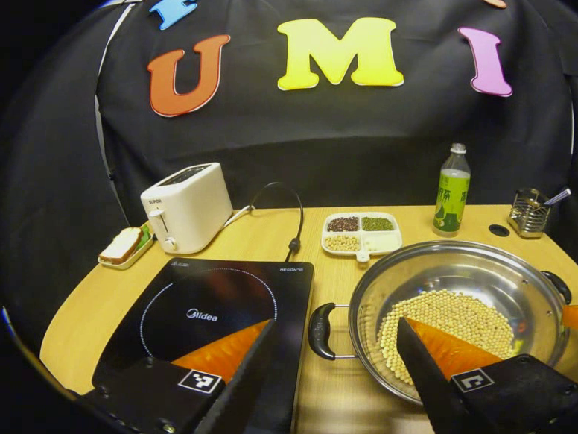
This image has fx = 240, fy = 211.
For the spot at (x=335, y=199) versus the spot at (x=402, y=134), the deeper object is the spot at (x=335, y=199).
Looking through the camera, the spot at (x=314, y=168) is about 629 mm away.
The picture puts the induction cooktop @ (x=210, y=316) at a depth of 261 mm.
The camera sees the pot @ (x=459, y=309) at a depth of 225 mm.
The camera is separated from the spot at (x=341, y=168) by 620 mm.
The z-distance from the camera to the spot at (x=521, y=155) is 444 mm.
